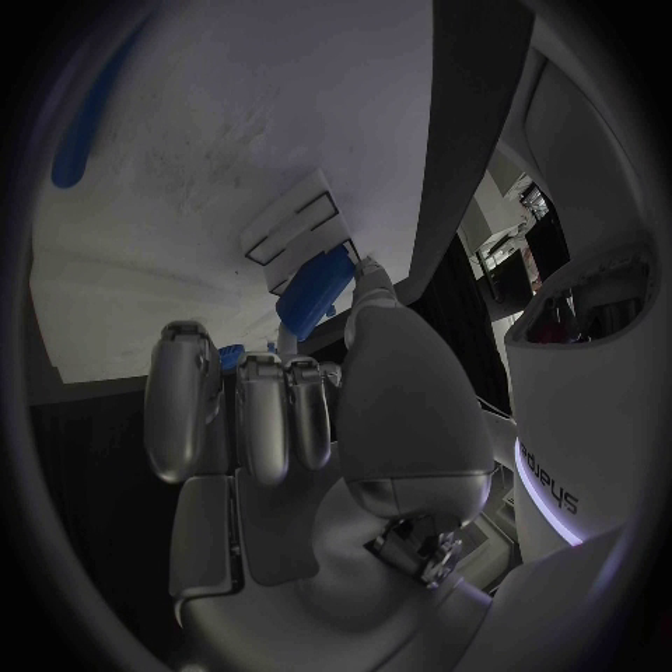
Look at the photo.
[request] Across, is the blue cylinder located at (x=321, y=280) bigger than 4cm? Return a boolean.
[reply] false
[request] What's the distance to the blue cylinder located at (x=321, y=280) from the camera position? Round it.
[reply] I'd estimate 12cm.
